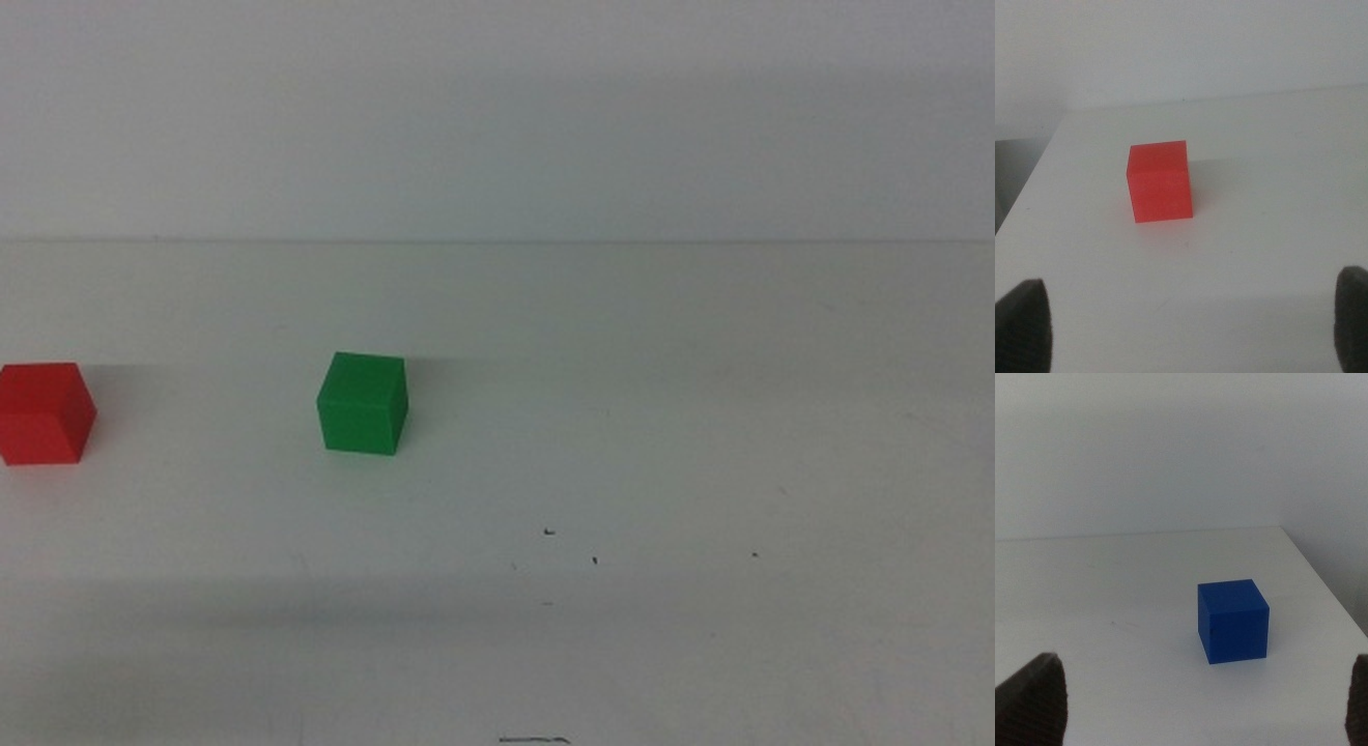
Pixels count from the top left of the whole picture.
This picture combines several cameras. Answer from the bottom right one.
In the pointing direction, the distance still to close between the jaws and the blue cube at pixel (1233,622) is 24 centimeters.
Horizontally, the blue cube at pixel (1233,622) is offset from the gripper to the right.
